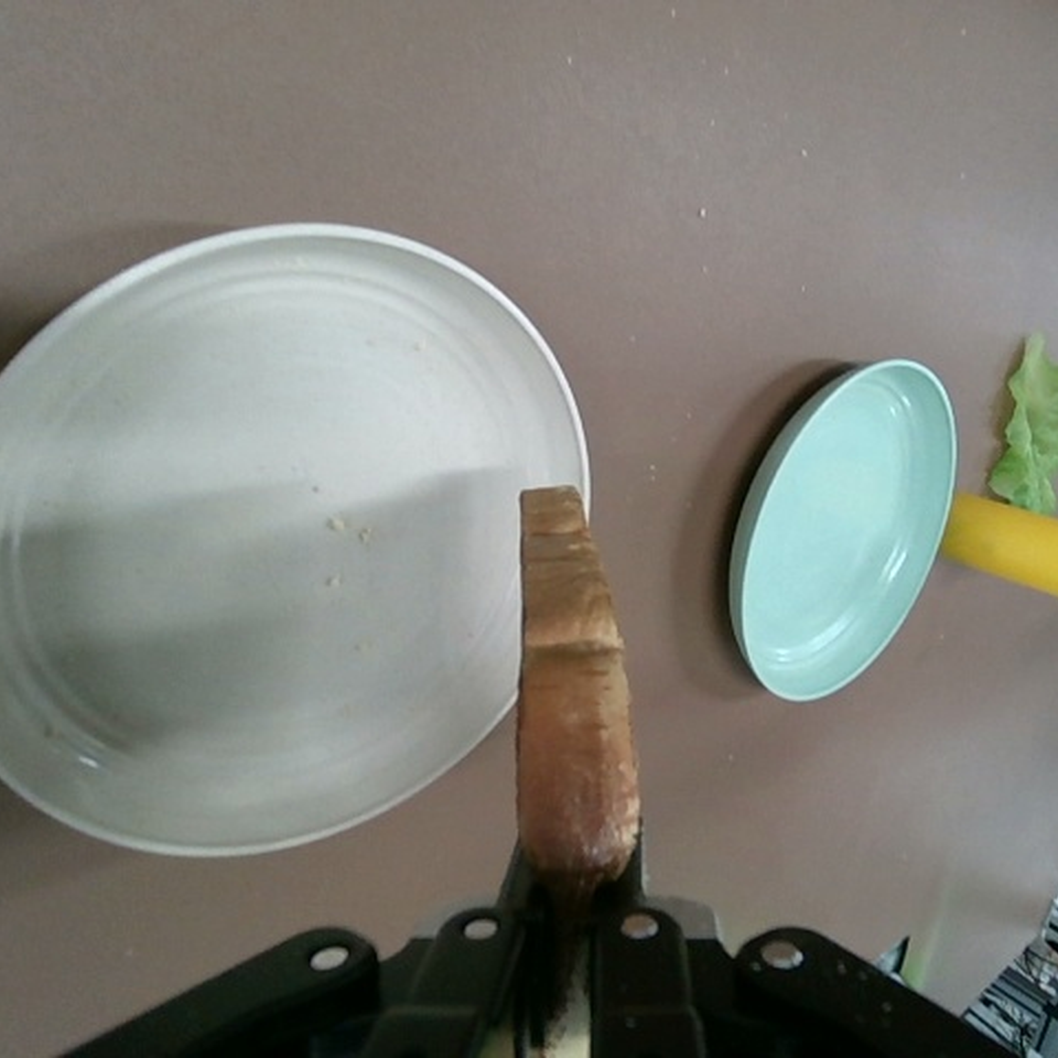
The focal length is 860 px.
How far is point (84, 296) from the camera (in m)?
0.22
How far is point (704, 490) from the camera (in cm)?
42.2
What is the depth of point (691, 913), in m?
0.13
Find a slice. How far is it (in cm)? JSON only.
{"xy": [576, 719], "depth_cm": 12.9}
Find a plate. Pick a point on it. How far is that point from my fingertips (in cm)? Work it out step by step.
Where the fingertips would meet: at (580, 861), depth ≈ 16.4 cm
Plate: at (117, 728), depth ≈ 25.1 cm
Ahead = object depth - fingertip depth = 25.1 - 16.4 = 8.7 cm
Right of the fingertips ≈ -14.3 cm
Down from the fingertips ≈ -0.6 cm
Total distance = √(ahead² + right² + down²) = √(8.7² + (-14.3)² + (-0.6)²) = 16.7 cm
